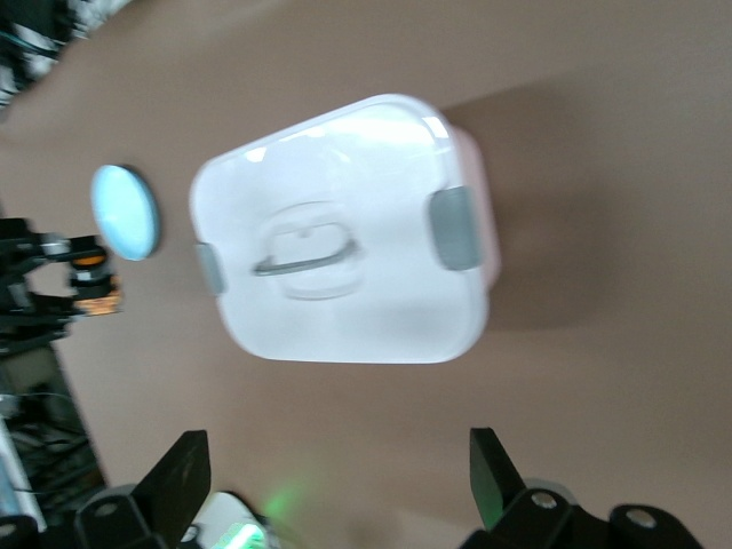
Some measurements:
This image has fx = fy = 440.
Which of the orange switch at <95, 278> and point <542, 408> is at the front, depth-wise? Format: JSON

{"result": "orange switch at <95, 278>"}

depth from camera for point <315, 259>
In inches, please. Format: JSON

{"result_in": 17.5}

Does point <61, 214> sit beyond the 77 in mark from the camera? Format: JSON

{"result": false}

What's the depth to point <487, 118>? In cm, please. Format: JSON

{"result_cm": 46.2}

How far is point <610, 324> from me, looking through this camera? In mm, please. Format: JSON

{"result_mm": 453}

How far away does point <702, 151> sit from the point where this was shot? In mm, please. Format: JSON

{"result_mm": 375}

